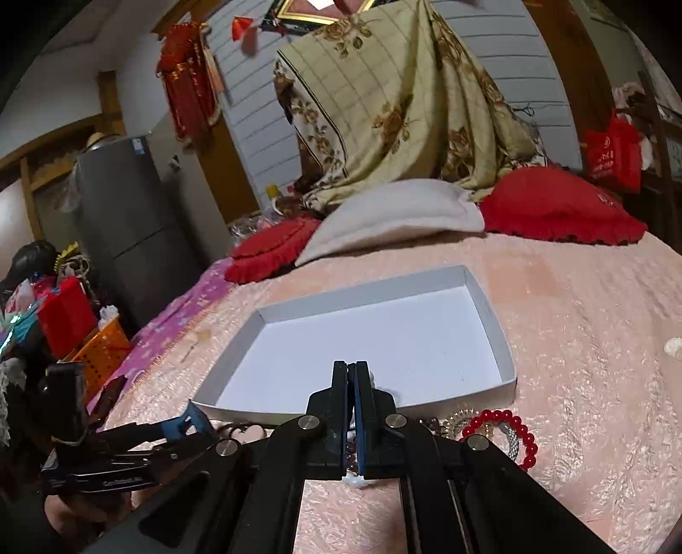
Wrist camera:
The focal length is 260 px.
how about pixel (x=138, y=392), is it farther than 21 centimetres from the camera
Yes.
Give a pixel on a grey fridge, and its distance along the optical axis in cm.
(x=128, y=222), 107.6 centimetres
What's the camera depth reading for the patterned blanket near (x=397, y=107), in cm?
Somewhere near 80.9 centimetres.
Please determine how far apart pixel (x=399, y=351) and pixel (x=307, y=445) are. Report lengths in cm.
Approximately 22.0 centimetres.
